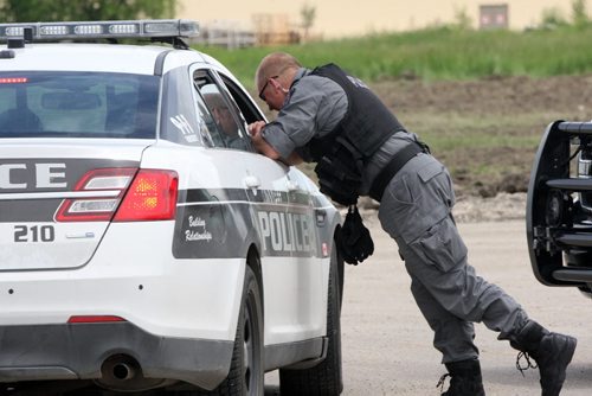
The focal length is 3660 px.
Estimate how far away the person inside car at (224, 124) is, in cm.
1526.6
